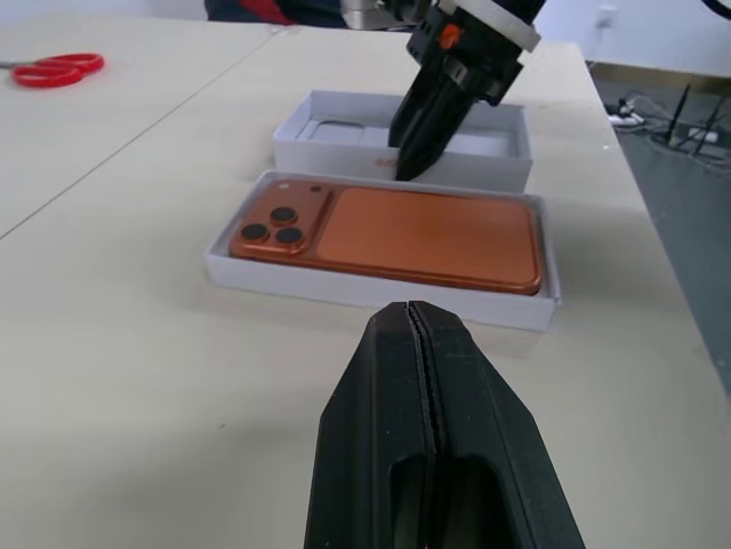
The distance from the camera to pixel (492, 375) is 0.071 m.
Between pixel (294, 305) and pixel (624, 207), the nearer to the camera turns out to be pixel (294, 305).
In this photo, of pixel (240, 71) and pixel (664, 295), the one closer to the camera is pixel (664, 295).
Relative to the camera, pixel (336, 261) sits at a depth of 0.218 m.
